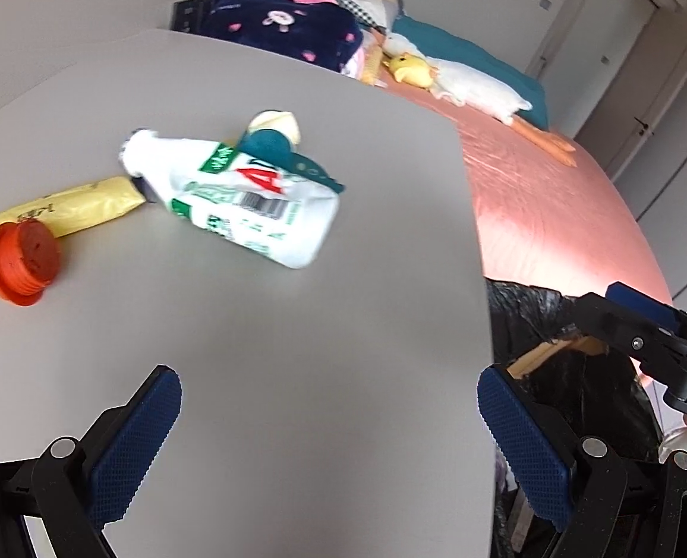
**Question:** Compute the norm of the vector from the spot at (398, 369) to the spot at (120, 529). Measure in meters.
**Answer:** around 0.165 meters

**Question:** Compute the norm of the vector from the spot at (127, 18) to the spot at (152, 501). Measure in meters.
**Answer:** around 0.555 meters

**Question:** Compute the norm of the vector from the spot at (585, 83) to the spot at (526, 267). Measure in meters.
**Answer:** around 3.899 meters

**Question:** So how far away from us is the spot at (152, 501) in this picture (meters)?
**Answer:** around 0.117 meters

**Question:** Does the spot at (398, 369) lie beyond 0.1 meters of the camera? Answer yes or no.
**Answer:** yes

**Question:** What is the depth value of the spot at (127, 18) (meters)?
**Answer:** around 0.344 meters

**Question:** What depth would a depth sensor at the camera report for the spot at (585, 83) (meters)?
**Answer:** around 3.160 meters

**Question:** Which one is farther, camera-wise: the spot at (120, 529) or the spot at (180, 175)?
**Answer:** the spot at (180, 175)

